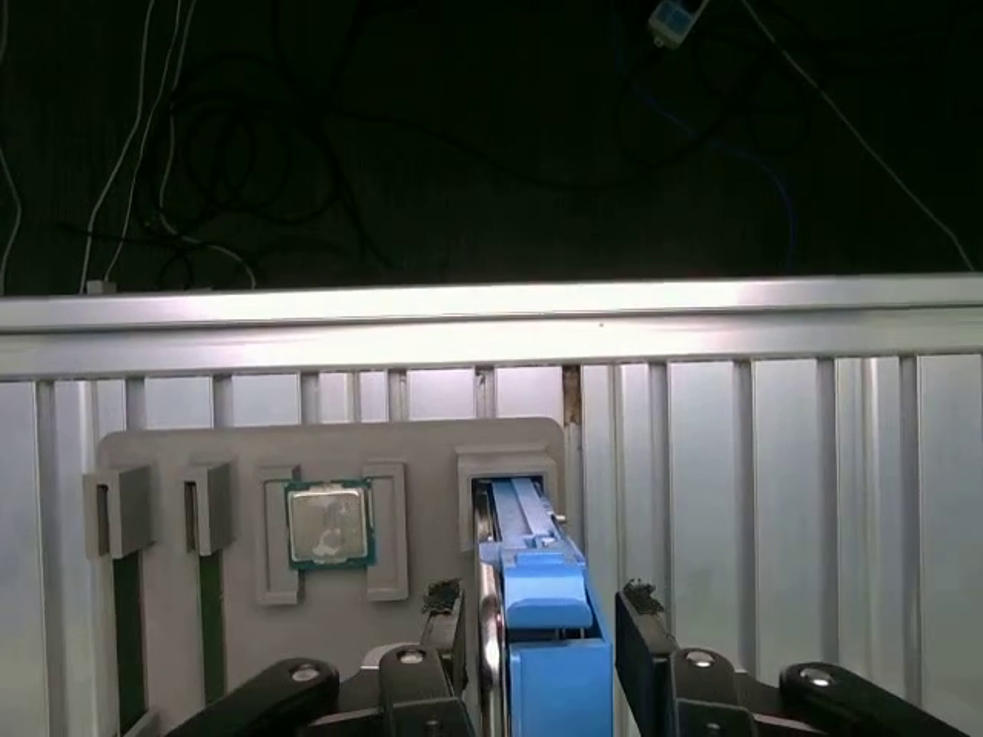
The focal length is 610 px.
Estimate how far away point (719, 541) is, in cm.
28.1
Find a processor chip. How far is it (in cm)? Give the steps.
Location: (329, 513)
Endpoints: (327, 483), (330, 567)
Size in the image = sqrt((330 - 327)**2 + (567 - 483)**2) = 84 px
True size ~ 3.6 cm
Depth = focal length * true size / size in the image = 610 * 3.6 / 84 = 26.1 cm
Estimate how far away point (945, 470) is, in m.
0.284
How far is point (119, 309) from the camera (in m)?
0.271
